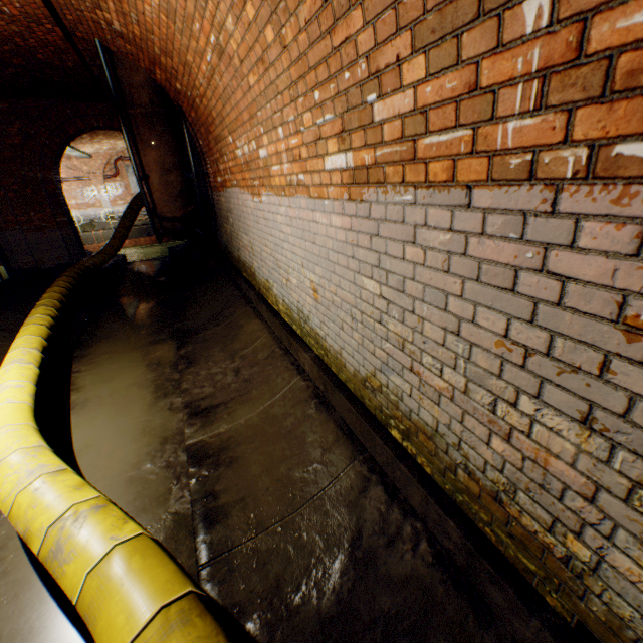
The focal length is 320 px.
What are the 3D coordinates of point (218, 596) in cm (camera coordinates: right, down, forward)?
(-64, 170, 199)

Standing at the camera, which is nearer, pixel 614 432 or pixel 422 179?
pixel 614 432

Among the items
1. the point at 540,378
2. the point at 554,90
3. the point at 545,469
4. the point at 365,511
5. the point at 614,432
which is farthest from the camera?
the point at 365,511

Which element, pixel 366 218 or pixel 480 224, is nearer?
pixel 480 224

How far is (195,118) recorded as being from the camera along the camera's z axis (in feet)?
19.0

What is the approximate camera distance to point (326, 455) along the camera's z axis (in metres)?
2.61

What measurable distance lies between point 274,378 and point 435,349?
7.94 feet

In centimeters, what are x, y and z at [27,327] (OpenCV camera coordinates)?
(-438, 8, 480)

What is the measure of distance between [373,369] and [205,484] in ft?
5.79

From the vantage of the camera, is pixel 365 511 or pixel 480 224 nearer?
pixel 480 224

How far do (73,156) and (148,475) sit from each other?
2417 cm

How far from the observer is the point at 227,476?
2777 mm

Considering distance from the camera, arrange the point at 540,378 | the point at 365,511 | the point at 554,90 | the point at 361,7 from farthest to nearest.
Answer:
the point at 365,511
the point at 361,7
the point at 540,378
the point at 554,90

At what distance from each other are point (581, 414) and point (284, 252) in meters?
3.02

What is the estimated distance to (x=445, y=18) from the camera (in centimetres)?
108

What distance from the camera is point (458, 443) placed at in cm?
165

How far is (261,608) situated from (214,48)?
4.59 m

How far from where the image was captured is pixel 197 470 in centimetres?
288

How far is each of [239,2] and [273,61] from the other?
456 mm

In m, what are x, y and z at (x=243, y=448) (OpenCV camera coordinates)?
(-0.73, 1.19, 3.02)

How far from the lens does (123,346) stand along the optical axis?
5.62 meters

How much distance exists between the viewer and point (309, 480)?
2.52m

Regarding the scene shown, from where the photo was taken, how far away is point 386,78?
1416 millimetres
